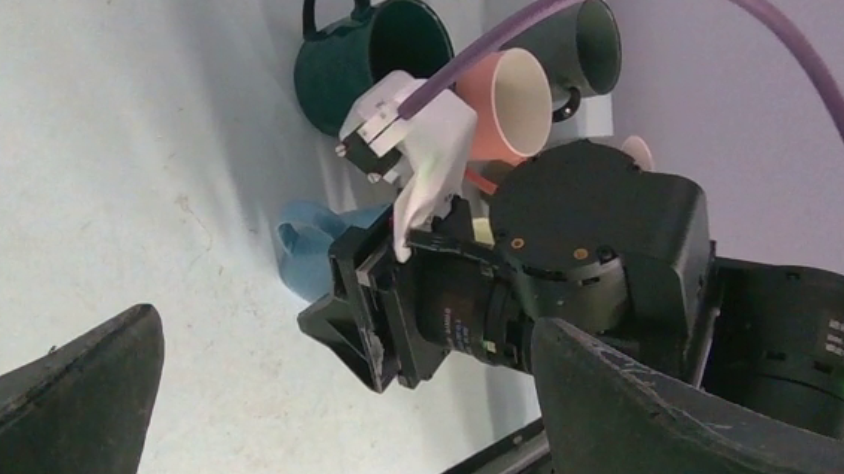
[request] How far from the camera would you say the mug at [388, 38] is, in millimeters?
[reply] approximately 459 millimetres
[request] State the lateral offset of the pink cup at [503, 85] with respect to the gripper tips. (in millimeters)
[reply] right by 121 millimetres
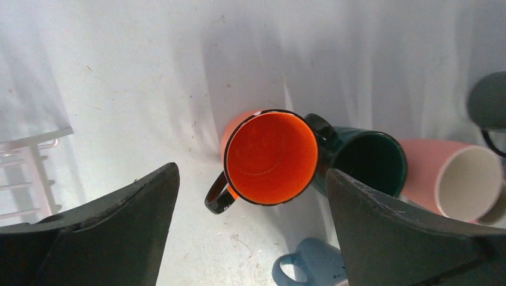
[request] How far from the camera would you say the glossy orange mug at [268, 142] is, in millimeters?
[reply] approximately 308 millimetres
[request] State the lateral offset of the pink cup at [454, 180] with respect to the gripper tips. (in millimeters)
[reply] right by 218 millimetres
